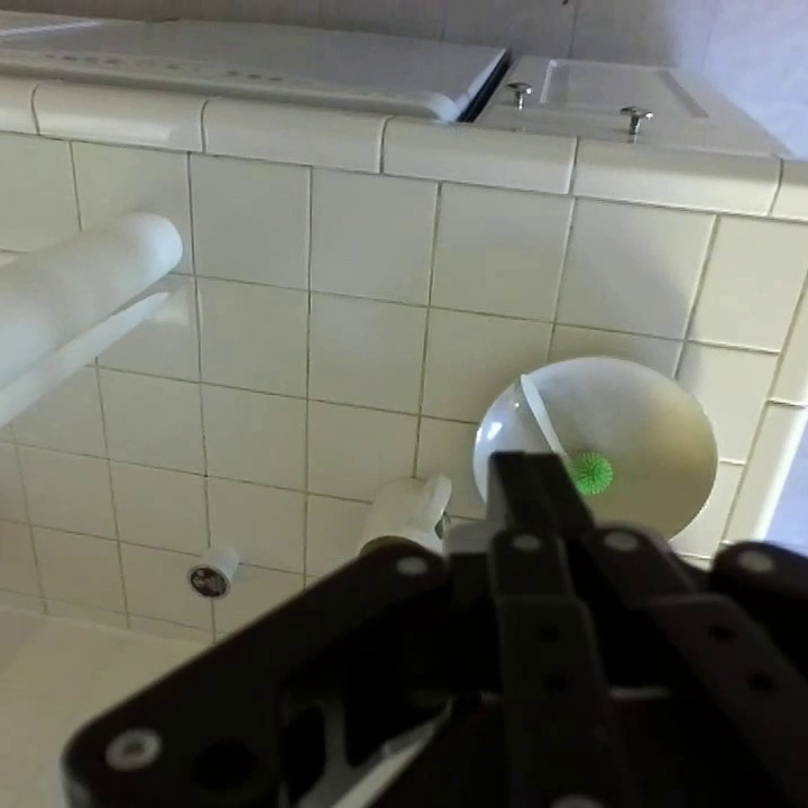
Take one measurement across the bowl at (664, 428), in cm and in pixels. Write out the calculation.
Physical span ≈ 21.2 cm
Edges: (476, 434), (717, 457)
Span in pixels = √((717 − 476)² + (457 − 434)²) = 242 px
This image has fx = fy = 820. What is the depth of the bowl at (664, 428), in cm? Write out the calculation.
Depth = focal length × physical span ÷ span in pixels = 820 × 21.2 ÷ 242 = 71.8 cm
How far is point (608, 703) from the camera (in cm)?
8.7
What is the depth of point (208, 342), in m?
0.800
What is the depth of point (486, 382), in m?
0.764
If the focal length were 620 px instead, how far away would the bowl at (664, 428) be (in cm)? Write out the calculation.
Depth = focal length × physical span ÷ span in pixels = 620 × 21.2 ÷ 242 = 54.3 cm
